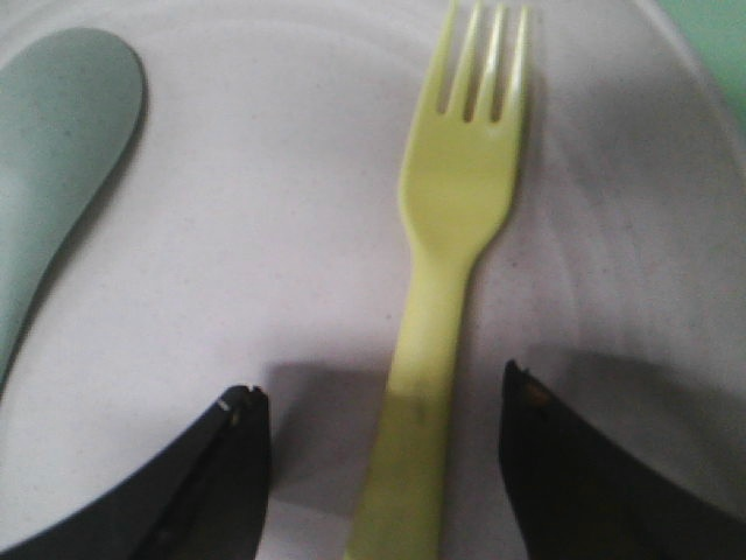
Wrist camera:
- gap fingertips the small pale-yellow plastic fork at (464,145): 0.062 metres.
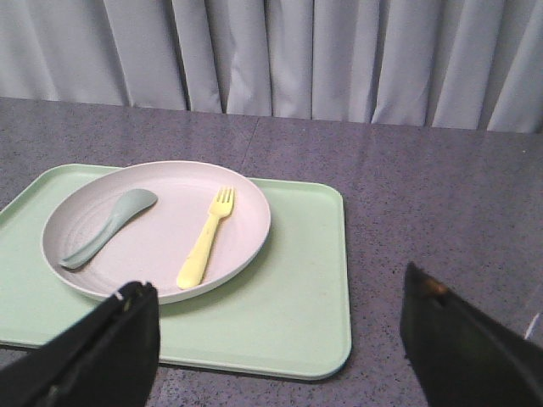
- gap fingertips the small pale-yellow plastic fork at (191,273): 0.286 metres.
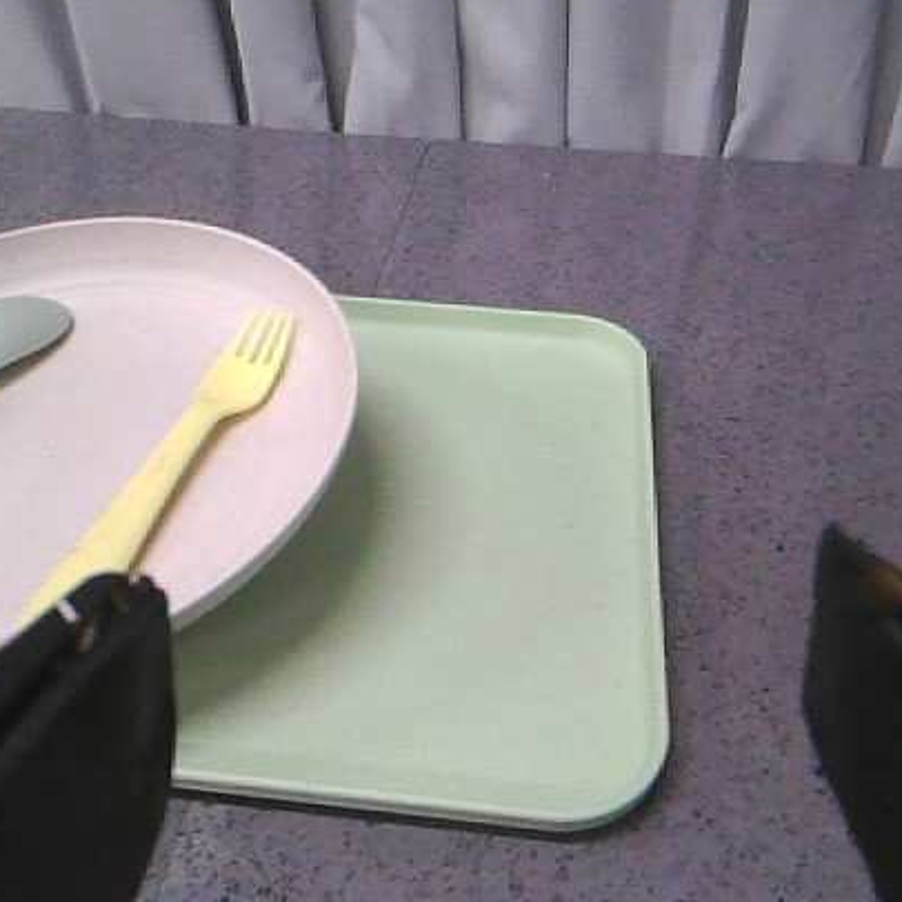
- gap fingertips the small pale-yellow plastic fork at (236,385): 0.351 metres.
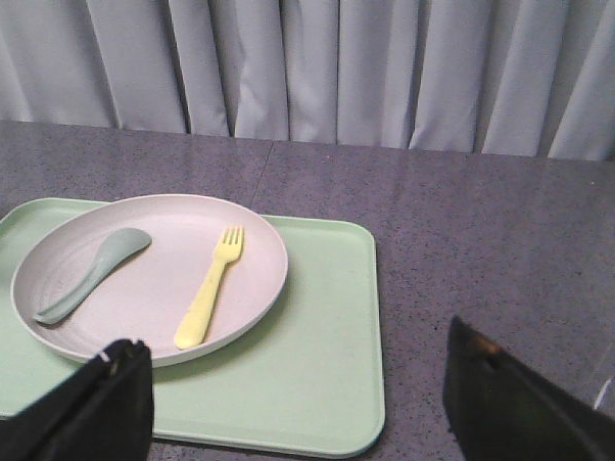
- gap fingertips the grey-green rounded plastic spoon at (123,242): 0.390 metres.
